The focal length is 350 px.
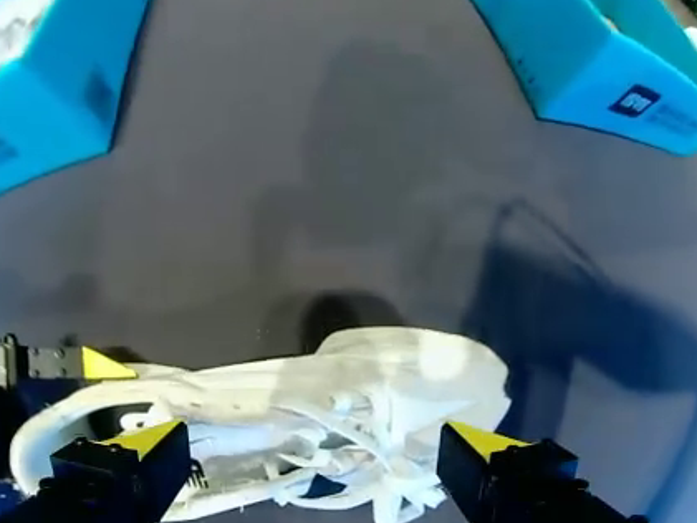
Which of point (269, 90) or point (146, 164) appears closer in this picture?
point (146, 164)

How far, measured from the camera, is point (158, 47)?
0.281 metres

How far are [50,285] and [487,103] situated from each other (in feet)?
1.415

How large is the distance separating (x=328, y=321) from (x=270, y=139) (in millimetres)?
150

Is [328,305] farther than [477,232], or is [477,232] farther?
[477,232]

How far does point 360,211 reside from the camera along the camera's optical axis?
0.841 feet

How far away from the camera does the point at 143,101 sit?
26.3cm

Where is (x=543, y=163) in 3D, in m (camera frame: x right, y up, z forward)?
(0.187, 0.098, 0.288)

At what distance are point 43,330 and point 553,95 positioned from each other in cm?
50.8

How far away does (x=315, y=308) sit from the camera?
0.238m

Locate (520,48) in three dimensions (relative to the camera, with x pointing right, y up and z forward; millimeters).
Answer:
(186, 230, 288)

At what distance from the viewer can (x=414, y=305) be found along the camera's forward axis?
0.803 feet

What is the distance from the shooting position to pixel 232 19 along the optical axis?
0.970 feet

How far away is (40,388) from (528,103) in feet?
1.763

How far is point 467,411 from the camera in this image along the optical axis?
177 millimetres

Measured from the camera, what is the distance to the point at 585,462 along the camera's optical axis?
23.1 centimetres

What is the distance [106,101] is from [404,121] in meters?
0.265

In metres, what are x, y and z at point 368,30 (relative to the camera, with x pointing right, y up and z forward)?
(0.026, 0.240, 0.304)

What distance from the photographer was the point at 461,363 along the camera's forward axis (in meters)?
0.185

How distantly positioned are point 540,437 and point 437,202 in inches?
8.33

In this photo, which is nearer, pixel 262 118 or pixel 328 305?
pixel 328 305
